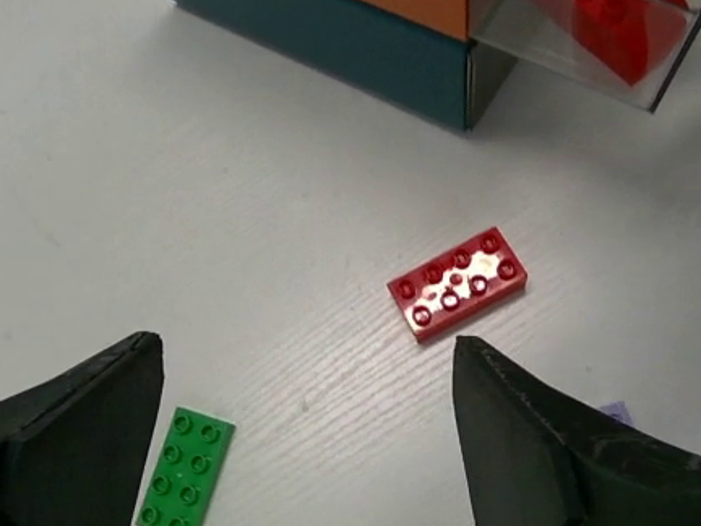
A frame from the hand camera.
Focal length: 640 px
**Where should a text box go to avoid covering the red lego at (471, 278), right or left?**
Left

**If this photo were flipped left-to-right, would the green lego at (174, 507) be to the right or left of the red lego at (471, 278)?**
Right

